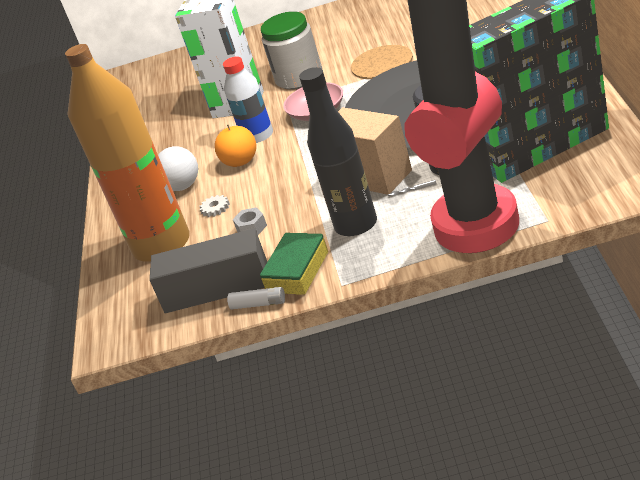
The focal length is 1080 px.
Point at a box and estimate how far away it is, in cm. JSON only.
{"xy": [541, 80], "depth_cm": 138.3}
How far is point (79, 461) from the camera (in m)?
2.353
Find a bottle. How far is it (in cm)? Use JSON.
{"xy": [336, 160], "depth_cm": 135.8}
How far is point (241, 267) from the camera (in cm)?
136.7
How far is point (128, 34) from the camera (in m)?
2.016
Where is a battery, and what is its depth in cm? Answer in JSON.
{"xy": [256, 298], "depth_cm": 135.0}
